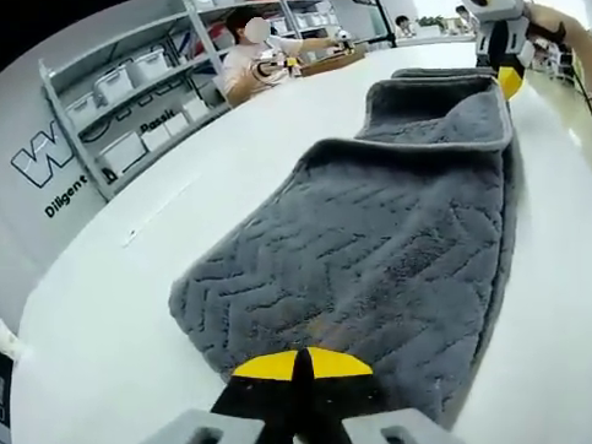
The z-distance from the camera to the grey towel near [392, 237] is 14 cm.
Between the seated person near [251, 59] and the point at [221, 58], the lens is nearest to the seated person near [251, 59].
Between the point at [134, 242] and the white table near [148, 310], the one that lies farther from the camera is the point at [134, 242].
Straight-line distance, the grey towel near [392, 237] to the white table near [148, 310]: 22 cm.
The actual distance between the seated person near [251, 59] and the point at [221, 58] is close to 134 cm.
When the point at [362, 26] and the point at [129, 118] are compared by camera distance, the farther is the point at [362, 26].
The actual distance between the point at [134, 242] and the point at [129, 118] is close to 258 cm.
